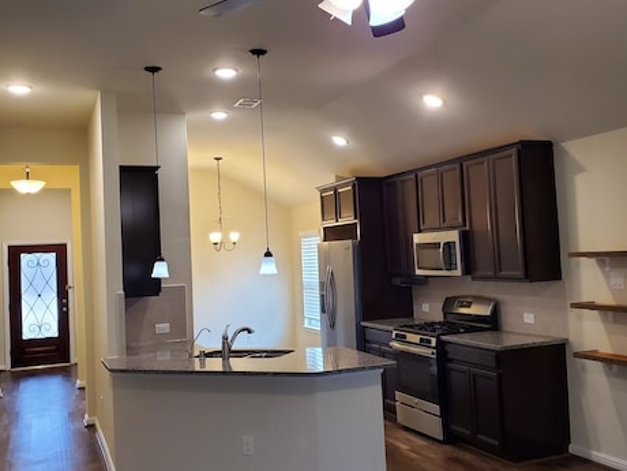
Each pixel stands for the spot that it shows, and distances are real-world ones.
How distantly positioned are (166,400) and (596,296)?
3059mm

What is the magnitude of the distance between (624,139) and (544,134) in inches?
24.8

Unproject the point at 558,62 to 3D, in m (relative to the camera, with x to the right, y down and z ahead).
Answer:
(1.50, -1.06, 3.89)

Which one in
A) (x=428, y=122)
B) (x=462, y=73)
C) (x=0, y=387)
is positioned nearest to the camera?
(x=462, y=73)

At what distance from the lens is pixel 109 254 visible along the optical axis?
16.3 ft

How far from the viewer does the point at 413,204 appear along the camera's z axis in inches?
246

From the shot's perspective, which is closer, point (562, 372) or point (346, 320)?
point (562, 372)

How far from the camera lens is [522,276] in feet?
15.7

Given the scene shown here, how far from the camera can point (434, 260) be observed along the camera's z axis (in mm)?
5759

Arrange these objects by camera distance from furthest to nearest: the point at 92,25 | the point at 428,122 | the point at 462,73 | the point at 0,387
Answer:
the point at 0,387, the point at 428,122, the point at 462,73, the point at 92,25

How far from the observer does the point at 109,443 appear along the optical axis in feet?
16.6

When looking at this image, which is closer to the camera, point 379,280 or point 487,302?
point 487,302

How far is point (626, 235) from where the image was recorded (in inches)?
168

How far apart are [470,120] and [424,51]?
2.97ft

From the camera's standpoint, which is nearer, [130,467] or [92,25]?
[92,25]

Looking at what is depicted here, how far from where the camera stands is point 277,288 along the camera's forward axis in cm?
984

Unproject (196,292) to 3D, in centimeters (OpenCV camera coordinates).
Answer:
(-168, 83, 943)

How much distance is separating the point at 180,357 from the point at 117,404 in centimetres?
53

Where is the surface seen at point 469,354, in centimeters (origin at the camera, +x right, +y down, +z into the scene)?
(121, 92, 497)

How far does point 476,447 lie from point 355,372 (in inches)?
61.6

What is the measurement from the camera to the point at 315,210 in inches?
351

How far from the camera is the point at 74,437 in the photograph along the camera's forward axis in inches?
239

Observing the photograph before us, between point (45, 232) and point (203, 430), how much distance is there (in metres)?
7.26
